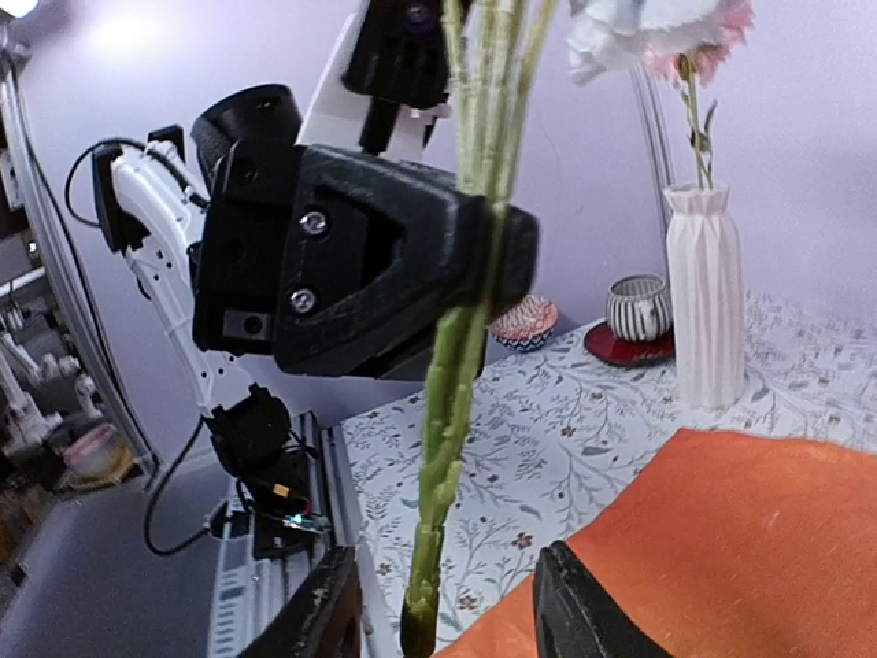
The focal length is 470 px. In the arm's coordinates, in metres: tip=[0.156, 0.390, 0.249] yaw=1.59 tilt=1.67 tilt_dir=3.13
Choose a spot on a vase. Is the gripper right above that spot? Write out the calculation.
Vase: pixel (702, 236)
Spot straight below the gripper: below the image
Error right in the image ≈ 0.250 m
Error up in the image ≈ 0.328 m
Image right, in the arm's axes = (cos(yaw), sin(yaw)) = (cos(1.59), sin(1.59)) = (-0.019, 1.000)
Image up, in the arm's axes = (-sin(yaw), cos(yaw)) = (-1.000, -0.019)
Move = error right × image right + error up × image up = 0.250 × (-0.019, 1.000) + 0.328 × (-1.000, -0.019) = (-0.333, 0.244) m
Target = tip + move = (0.156, 0.390) + (-0.333, 0.244) = (-0.177, 0.634) m
Length of the move = √((-0.333)² + 0.244²) = 0.413 m
Lined up (within 0.02 m)? 0.413 ≥ 0.02, so no
